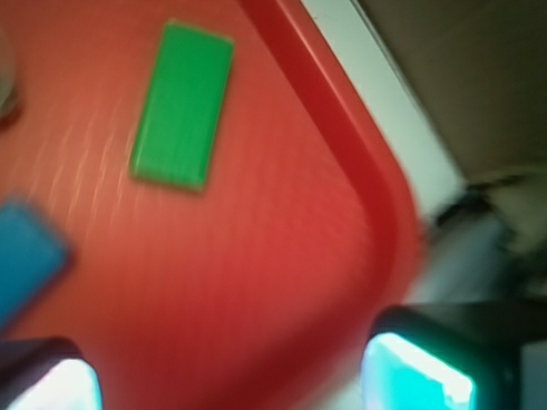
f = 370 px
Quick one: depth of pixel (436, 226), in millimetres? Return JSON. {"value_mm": 194}
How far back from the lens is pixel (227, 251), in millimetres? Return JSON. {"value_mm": 155}
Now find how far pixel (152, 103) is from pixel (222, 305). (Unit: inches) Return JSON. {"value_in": 3.5}
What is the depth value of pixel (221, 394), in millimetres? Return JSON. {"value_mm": 150}
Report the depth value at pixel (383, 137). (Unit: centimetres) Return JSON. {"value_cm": 16.4}
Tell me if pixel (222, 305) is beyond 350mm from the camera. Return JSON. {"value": false}
